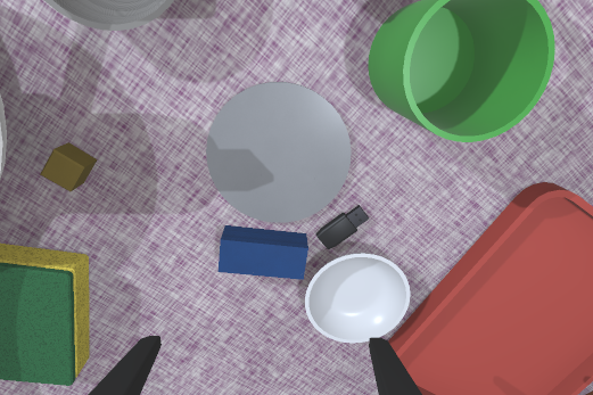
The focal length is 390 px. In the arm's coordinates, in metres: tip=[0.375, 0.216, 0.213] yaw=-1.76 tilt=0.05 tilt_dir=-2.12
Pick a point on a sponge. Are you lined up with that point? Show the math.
Sponge: at (31, 313)
Where the gripper would land: (274, 183)
Offset right in the picture ≈ -0.166 m
Offset up in the picture ≈ -0.086 m
Picture right, in the arm's axes = (cos(yaw), sin(yaw)) = (cos(-1.76), sin(-1.76)) = (-0.188, -0.982)
Picture up, in the arm's axes = (-sin(yaw), cos(yaw)) = (0.982, -0.188)
Move = offset right × picture right + offset up × picture up = -0.166 × (-0.188, -0.982) + (-0.086) × (0.982, -0.188) = (-0.053, 0.179) m
Goal = tip + move = (0.375, 0.216) + (-0.053, 0.179) = (0.322, 0.395) m
Distance to move = √((-0.053)² + 0.179²) = 0.187 m
Lined up (within 0.02 m)? 0.187 ≥ 0.02, so no
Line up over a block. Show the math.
Block: at (263, 252)
Where the gripper would land: (274, 183)
Offset right in the picture ≈ -0.008 m
Offset up in the picture ≈ -0.044 m
Picture right, in the arm's axes = (cos(yaw), sin(yaw)) = (cos(-1.76), sin(-1.76)) = (-0.188, -0.982)
Picture up, in the arm's axes = (-sin(yaw), cos(yaw)) = (0.982, -0.188)
Move = offset right × picture right + offset up × picture up = -0.008 × (-0.188, -0.982) + (-0.044) × (0.982, -0.188) = (-0.042, 0.016) m
Goal = tip + move = (0.375, 0.216) + (-0.042, 0.016) = (0.333, 0.232) m
Distance to move = √((-0.042)² + 0.016²) = 0.045 m
Lined up already (within 0.02 m)? 0.045 ≥ 0.02, so no
